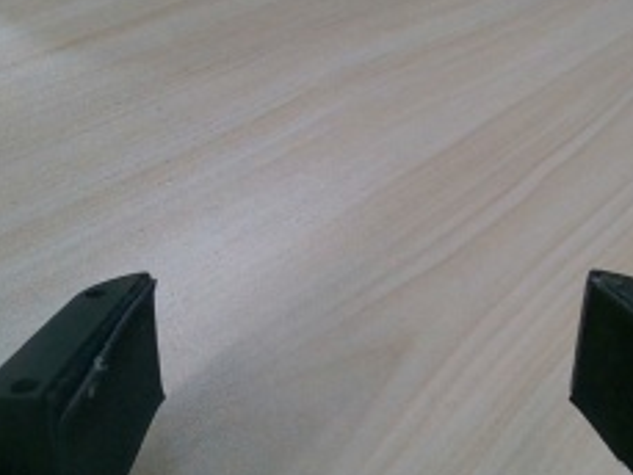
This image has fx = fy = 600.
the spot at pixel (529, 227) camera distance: 183 millimetres
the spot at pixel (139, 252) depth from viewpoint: 144 millimetres
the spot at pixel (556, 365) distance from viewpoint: 161 millimetres
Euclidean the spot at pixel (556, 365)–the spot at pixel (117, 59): 148 millimetres
